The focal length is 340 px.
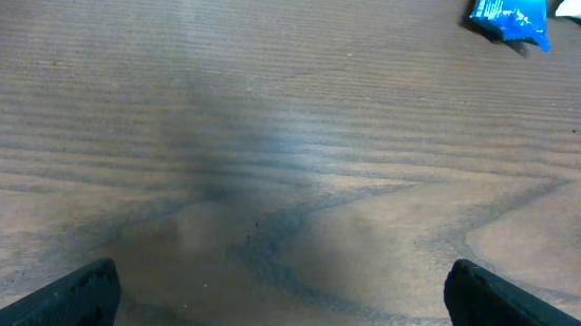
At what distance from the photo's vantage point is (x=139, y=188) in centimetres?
17.7

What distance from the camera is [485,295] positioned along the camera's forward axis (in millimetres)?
80

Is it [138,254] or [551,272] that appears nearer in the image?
[138,254]

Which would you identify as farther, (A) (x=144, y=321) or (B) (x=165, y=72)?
(B) (x=165, y=72)

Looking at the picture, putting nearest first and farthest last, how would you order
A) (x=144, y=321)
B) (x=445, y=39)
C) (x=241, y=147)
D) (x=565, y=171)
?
1. (x=144, y=321)
2. (x=241, y=147)
3. (x=565, y=171)
4. (x=445, y=39)

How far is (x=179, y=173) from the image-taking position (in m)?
0.184

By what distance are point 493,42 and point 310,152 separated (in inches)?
7.52

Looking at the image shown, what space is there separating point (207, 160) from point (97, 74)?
86 mm

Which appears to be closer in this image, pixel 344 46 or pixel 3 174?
pixel 3 174

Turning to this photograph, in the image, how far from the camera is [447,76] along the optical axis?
0.826 feet

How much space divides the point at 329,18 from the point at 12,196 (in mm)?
226

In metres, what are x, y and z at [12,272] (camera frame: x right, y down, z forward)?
(-0.126, 0.050, 0.151)

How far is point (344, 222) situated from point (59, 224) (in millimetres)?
145

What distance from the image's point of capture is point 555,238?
0.699 feet

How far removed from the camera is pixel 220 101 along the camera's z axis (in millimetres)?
207

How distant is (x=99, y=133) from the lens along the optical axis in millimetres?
184

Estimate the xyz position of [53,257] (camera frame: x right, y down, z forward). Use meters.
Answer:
(-0.111, 0.044, 0.156)

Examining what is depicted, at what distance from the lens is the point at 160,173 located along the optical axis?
182 mm

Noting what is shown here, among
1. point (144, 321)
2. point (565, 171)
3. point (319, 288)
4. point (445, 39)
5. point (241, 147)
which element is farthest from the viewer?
point (445, 39)

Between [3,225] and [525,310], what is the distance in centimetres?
20.3

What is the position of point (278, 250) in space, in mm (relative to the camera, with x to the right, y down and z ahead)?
(-6, 45, 178)

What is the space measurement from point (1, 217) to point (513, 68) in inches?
13.61

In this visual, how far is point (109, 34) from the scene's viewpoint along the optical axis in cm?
21.2
